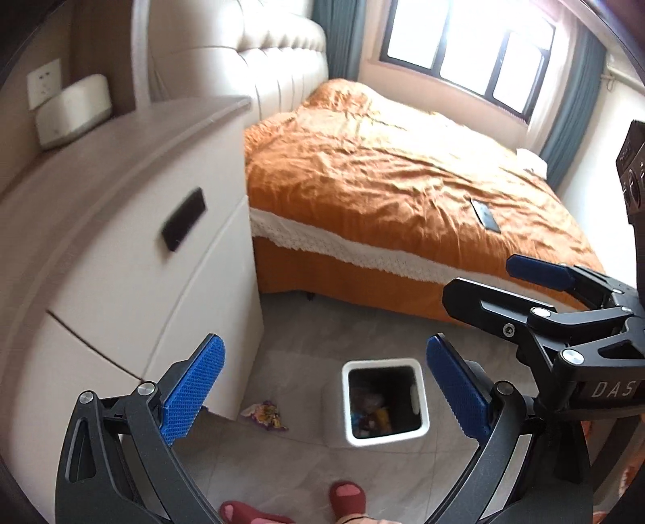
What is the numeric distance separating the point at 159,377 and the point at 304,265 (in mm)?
557

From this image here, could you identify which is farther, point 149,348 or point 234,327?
point 234,327

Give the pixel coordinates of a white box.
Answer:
(74, 110)

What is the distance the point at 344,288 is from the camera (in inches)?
31.90

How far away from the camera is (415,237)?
1.986 ft

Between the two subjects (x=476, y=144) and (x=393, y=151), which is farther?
(x=476, y=144)

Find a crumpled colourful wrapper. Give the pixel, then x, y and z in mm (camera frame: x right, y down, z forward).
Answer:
[264, 415], at (-183, 461, 674)

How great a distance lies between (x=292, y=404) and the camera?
2.429 ft

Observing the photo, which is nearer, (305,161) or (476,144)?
(305,161)

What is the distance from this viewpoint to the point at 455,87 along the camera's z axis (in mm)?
1556

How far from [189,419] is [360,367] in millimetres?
540

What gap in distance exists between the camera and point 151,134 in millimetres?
168

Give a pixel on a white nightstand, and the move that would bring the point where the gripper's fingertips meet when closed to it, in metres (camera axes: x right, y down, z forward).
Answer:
(133, 262), offset (-0.161, -0.041, 0.036)

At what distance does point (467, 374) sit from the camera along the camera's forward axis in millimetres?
75

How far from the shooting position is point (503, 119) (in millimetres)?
1597

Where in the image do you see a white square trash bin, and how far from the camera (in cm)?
(421, 407), 50.3 cm

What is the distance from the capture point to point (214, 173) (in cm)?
27.0

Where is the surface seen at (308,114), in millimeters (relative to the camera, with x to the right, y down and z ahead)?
(-68, -739, 1013)

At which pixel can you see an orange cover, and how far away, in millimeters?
(403, 181), 709 millimeters

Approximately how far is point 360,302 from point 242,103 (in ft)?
2.43

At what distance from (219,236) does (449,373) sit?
1.094ft

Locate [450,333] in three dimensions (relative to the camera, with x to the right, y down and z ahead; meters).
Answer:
(0.568, 0.282, 0.976)
